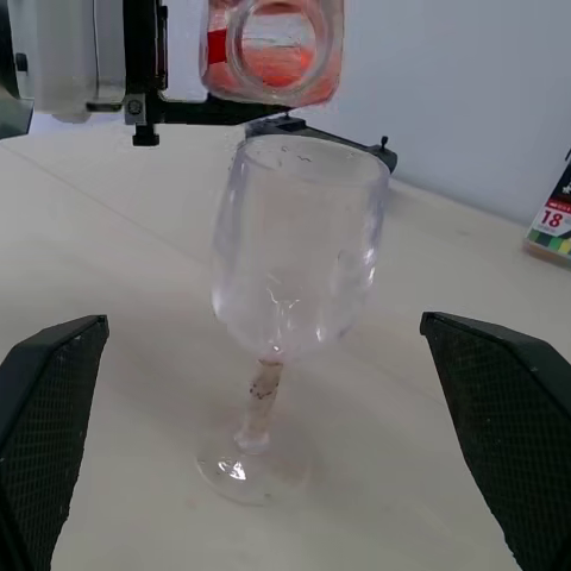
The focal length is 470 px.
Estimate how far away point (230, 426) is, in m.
0.280
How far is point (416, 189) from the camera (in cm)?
64.8
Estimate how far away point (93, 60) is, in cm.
16.7
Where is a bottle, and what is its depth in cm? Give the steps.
Location: (292, 58)
Edges: (200, 53), (342, 53)
Apparent size = 342 - 200 = 142 px
Real size ≈ 5.4 cm
Depth = focal length * real size / apparent size = 470 * 5.4 / 142 = 17.9 cm
